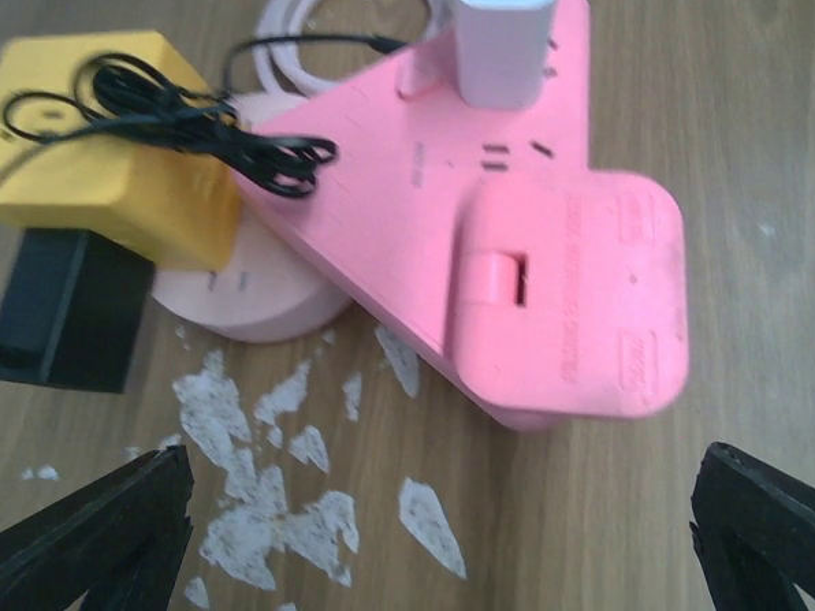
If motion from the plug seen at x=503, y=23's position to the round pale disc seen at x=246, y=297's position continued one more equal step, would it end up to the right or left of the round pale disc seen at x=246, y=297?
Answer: left
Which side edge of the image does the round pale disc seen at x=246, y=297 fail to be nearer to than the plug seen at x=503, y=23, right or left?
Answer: right
